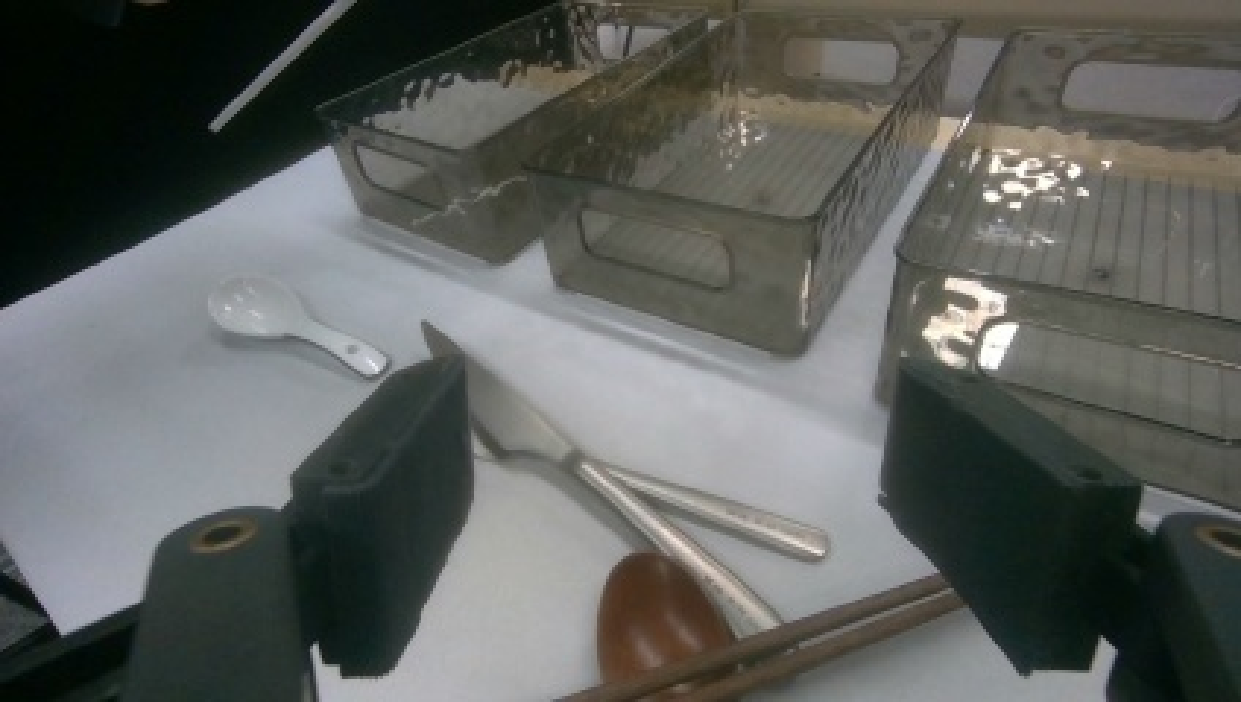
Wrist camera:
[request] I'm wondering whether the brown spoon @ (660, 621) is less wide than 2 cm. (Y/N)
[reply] N
